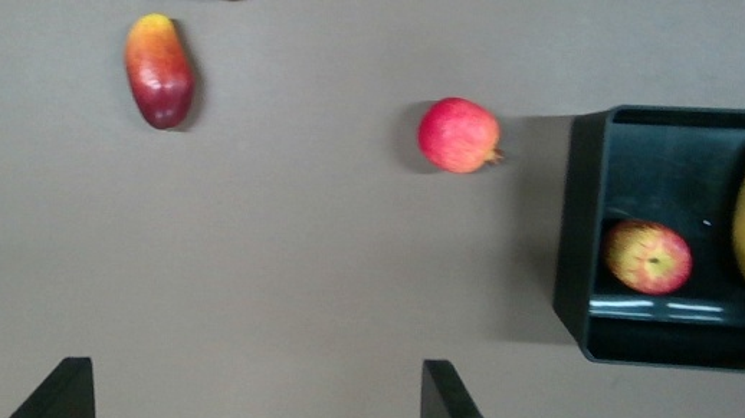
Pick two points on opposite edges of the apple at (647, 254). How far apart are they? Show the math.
True size ≈ 7.1 cm
Opposite edges: (647, 221), (647, 293)
Size in the image = 293 - 221 = 72 px
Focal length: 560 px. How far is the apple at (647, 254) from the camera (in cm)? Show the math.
Depth = focal length * true size / size in the image = 560 * 7.1 / 72 = 55.2 cm
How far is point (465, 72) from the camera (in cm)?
59.7
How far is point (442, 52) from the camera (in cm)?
59.6
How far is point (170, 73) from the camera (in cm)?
57.5
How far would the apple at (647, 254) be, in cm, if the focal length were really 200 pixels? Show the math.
Depth = focal length * true size / size in the image = 200 * 7.1 / 72 = 19.7 cm
